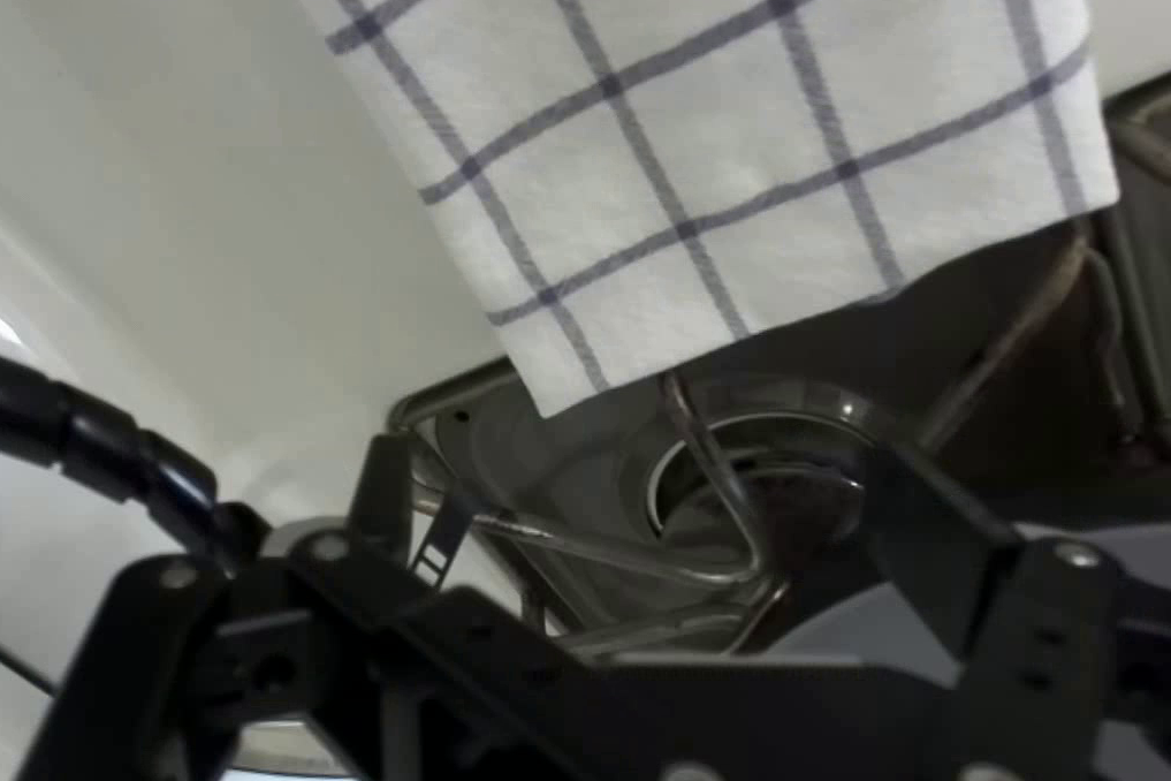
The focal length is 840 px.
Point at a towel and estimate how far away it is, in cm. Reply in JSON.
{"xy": [724, 136], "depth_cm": 18.7}
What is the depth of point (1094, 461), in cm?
26.6
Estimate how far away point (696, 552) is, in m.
0.320
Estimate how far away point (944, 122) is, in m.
0.174
